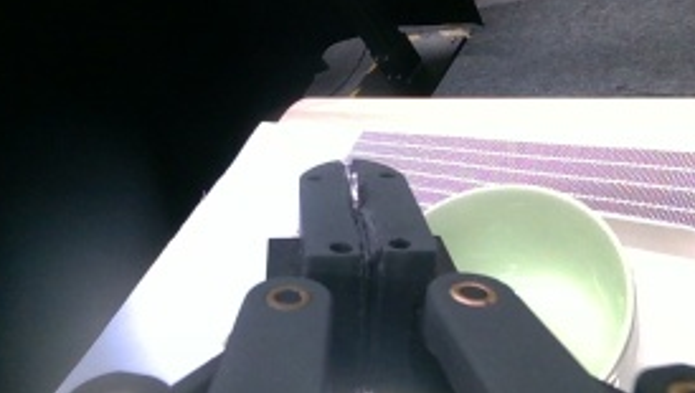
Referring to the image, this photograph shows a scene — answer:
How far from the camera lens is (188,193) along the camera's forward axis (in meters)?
1.411

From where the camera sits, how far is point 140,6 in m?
1.250

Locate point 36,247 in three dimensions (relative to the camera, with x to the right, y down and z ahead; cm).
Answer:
(-68.0, 11.2, 114.8)

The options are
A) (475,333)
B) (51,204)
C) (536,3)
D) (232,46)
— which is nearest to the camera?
(475,333)

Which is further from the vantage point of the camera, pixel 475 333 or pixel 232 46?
pixel 232 46

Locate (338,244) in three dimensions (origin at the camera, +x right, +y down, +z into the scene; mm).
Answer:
(-2, 7, 86)

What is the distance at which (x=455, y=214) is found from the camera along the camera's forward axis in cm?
28.7

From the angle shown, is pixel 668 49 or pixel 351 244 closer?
pixel 351 244

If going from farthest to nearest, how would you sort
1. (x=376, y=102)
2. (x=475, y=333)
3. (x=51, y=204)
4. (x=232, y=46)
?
(x=232, y=46) > (x=51, y=204) > (x=376, y=102) > (x=475, y=333)

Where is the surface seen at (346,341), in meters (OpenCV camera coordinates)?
(0.000, 0.022, 0.085)

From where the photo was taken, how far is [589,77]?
4.326ft

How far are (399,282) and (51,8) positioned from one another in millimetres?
1271

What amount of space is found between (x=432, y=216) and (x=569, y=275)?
2.71 inches

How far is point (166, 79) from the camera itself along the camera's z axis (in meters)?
1.325

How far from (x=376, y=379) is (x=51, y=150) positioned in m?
1.249

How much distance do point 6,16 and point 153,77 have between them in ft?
1.132

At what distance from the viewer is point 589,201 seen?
32.5cm

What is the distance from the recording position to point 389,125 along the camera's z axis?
49.7 cm

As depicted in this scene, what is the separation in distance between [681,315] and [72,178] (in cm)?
120.4

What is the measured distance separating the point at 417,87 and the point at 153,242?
2.904 feet

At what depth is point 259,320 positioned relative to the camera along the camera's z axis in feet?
0.217

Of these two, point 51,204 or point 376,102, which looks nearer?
point 376,102

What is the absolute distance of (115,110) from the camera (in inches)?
48.78
